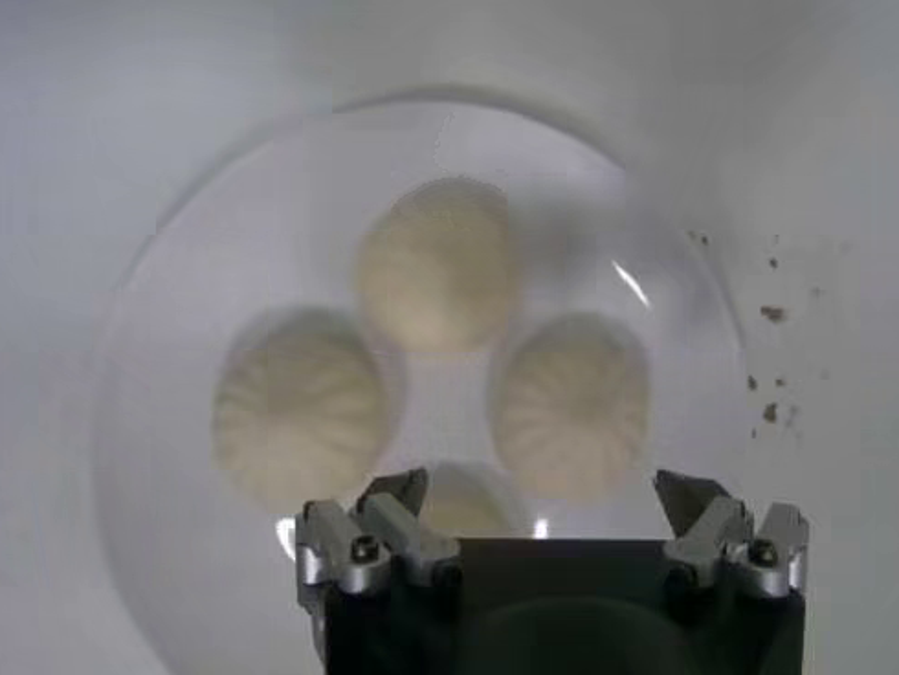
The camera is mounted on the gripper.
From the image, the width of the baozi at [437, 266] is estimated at 81 mm.
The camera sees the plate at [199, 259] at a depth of 276 mm.
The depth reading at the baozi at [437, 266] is 303 mm.
